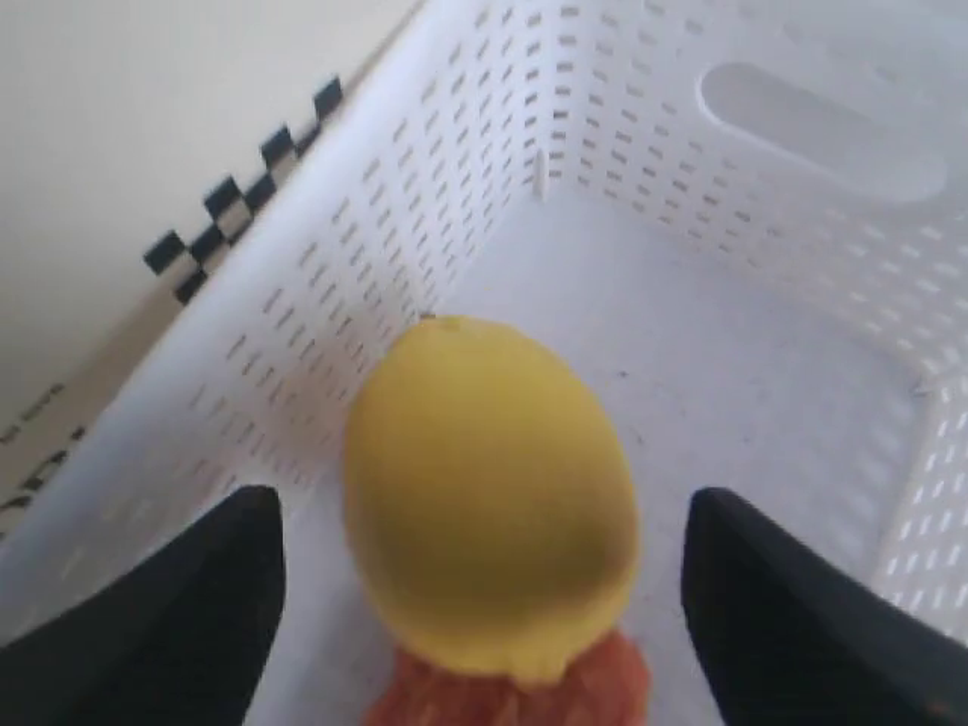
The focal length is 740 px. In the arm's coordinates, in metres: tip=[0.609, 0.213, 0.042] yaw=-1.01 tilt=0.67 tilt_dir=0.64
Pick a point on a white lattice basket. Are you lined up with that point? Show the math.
White lattice basket: pixel (499, 197)
Going straight down, the gripper lands at: (496, 554)
Error right in the image ≈ 0.000 m
Error up in the image ≈ 0.094 m
Image right, in the arm's axes = (cos(yaw), sin(yaw)) = (cos(-1.01), sin(-1.01)) = (0.532, -0.847)
Image up, in the arm's axes = (-sin(yaw), cos(yaw)) = (0.847, 0.532)
Move = error right × image right + error up × image up = 0.000 × (0.532, -0.847) + 0.094 × (0.847, 0.532) = (0.080, 0.050) m
New position = tip + move = (0.609, 0.213) + (0.080, 0.050) = (0.689, 0.263) m
Length of the move = √(0.080² + 0.050²) = 0.094 m
Lined up (within 0.02 m)? 0.094 ≥ 0.02, so no
